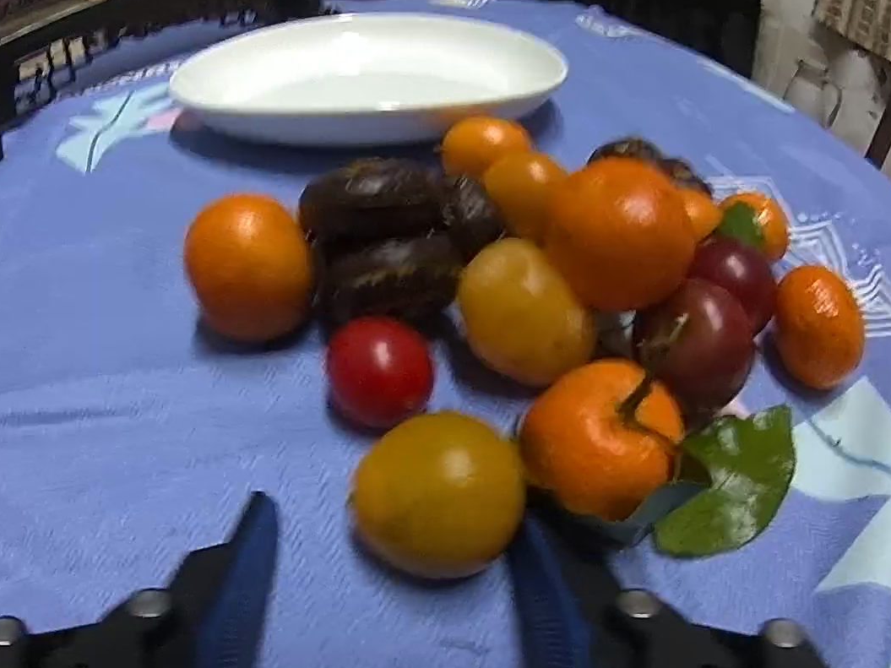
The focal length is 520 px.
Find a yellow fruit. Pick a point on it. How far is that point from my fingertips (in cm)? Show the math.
Where the fingertips would meet: pixel (391, 512), depth ~ 13.1 cm
Yellow fruit: pixel (439, 492), depth ~ 9.8 cm
Forward = object depth - fingertip depth = 9.8 - 13.1 = -3.3 cm
Right of the fingertips ~ 0.9 cm
Down from the fingertips ~ -1.2 cm
Distance = sqrt(forward**2 + right**2 + down**2) = sqrt((-3.3)**2 + 0.9**2 + (-1.2)**2) = 3.6 cm
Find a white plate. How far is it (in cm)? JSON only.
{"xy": [350, 81], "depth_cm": 32.5}
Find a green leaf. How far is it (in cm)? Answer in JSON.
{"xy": [748, 454], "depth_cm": 13.0}
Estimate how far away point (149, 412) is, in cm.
14.7
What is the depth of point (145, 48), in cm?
41.6
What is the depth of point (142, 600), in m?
0.074
